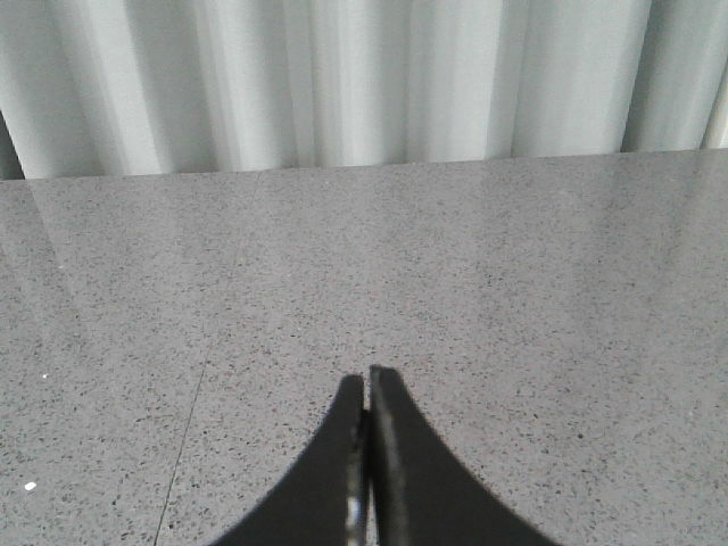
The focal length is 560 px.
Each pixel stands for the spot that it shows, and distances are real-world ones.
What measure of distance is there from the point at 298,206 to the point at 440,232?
157 mm

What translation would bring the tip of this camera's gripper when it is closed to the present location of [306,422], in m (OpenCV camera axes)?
(-0.037, 0.070, 0.235)

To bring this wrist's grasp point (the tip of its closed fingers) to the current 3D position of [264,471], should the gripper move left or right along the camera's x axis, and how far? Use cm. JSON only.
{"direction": "left", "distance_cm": 5.8}

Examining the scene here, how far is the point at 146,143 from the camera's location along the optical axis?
0.654 m

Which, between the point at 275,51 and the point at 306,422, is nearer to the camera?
the point at 306,422

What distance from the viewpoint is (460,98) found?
0.655m

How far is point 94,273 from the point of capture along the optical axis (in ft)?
1.634

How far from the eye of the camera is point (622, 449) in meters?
0.330

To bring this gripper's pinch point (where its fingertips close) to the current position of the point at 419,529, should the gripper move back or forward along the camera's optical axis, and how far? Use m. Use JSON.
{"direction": "back", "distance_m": 0.053}

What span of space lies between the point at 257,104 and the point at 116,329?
32.0 cm

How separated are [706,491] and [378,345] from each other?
0.700 feet

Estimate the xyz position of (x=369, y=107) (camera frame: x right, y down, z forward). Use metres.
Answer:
(0.010, -0.175, 0.645)

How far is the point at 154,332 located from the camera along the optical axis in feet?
1.404

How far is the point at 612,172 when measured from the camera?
25.60 inches

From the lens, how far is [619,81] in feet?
2.135

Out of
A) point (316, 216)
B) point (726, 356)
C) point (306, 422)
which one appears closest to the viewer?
point (306, 422)

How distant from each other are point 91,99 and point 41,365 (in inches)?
14.54

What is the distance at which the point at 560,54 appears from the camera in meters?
0.643

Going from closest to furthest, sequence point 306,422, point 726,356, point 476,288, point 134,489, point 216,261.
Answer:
point 134,489
point 306,422
point 726,356
point 476,288
point 216,261

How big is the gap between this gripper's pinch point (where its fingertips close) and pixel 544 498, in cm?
23.3

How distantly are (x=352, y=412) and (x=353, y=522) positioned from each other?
0.093ft

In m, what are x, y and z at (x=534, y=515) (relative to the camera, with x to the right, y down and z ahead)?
(0.091, 0.134, 0.297)

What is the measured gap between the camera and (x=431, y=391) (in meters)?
0.371

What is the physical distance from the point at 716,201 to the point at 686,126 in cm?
15.0

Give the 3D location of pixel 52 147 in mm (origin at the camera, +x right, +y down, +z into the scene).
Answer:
(-362, -133, 666)

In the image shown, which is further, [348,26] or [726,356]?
[348,26]

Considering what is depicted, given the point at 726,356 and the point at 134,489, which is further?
the point at 726,356
